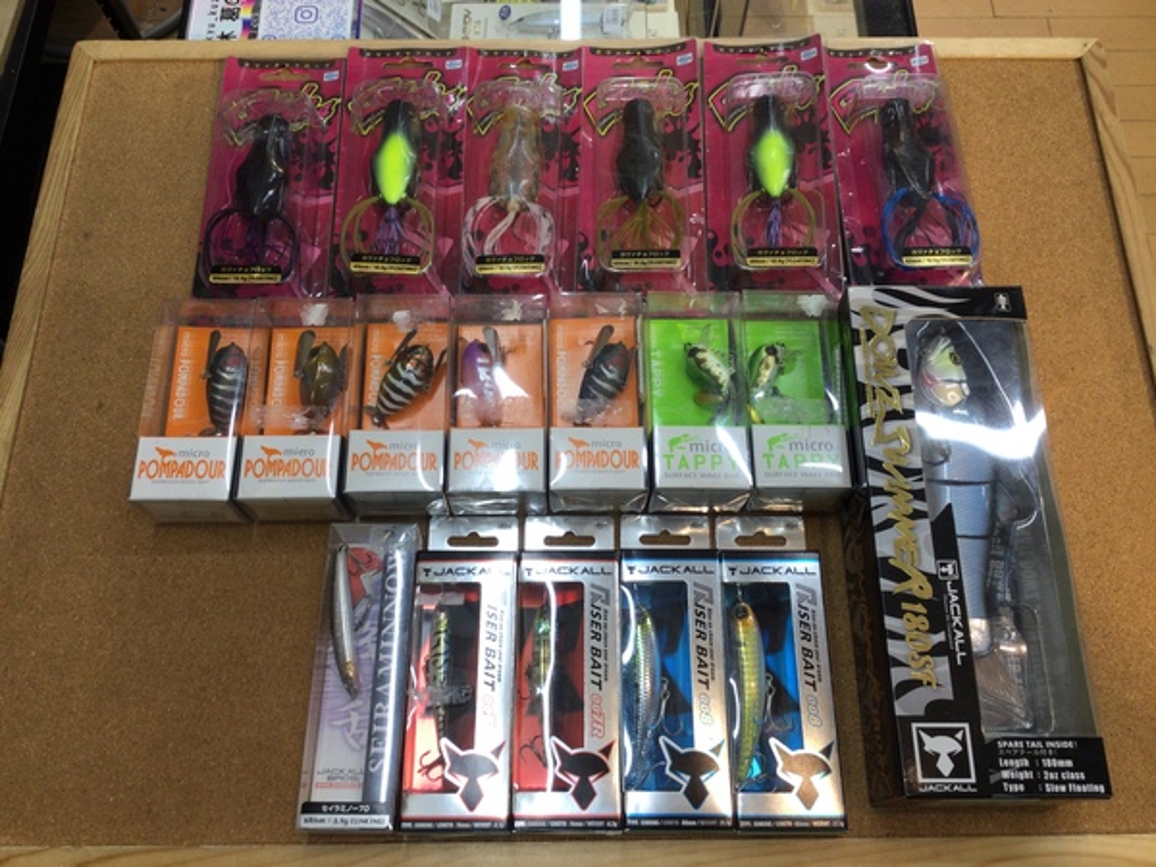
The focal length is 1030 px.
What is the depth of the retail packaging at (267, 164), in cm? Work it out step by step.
Edges: (274, 60), (257, 298)
Real span ≈ 12.7 cm
Span in the image = √((274 - 257)² + (298 - 60)²) = 239 px
Depth = focal length · real span / span in the image = 1030 · 12.7 / 239 = 54.7 cm
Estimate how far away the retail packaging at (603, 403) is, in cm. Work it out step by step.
Edges: (598, 294), (598, 513)
Real span ≈ 10.6 cm
Span in the image = 513 - 294 = 219 px
Depth = focal length · real span / span in the image = 1030 · 10.6 / 219 = 49.9 cm
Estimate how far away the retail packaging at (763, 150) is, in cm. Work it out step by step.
Edges: (761, 42), (776, 290)
Real span ≈ 13.3 cm
Span in the image = √((776 - 761)² + (290 - 42)²) = 248 px
Depth = focal length · real span / span in the image = 1030 · 13.3 / 248 = 55.2 cm
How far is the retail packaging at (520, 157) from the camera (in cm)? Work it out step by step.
Edges: (523, 49), (517, 294)
Real span ≈ 12.9 cm
Span in the image = √((523 - 517)² + (294 - 49)²) = 245 px
Depth = focal length · real span / span in the image = 1030 · 12.9 / 245 = 54.2 cm
